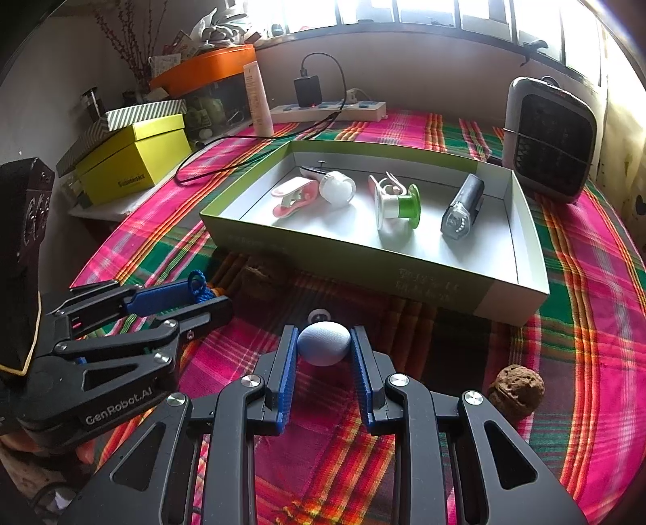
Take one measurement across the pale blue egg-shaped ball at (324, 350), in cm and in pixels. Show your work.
True size ≈ 2.1 cm
Opposite edges: (324, 321), (324, 366)
Apparent size = 366 − 321 = 45 px
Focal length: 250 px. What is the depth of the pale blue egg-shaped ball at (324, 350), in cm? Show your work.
Distance from the camera = focal length × true size ÷ apparent size = 250 × 2.1 ÷ 45 = 11.7 cm
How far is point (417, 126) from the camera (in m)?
0.350
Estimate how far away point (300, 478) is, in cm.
8.6
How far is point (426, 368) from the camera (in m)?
0.114
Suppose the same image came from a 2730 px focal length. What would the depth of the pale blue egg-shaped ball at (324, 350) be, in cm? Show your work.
Distance from the camera = focal length × true size ÷ apparent size = 2730 × 2.1 ÷ 45 = 127.4 cm
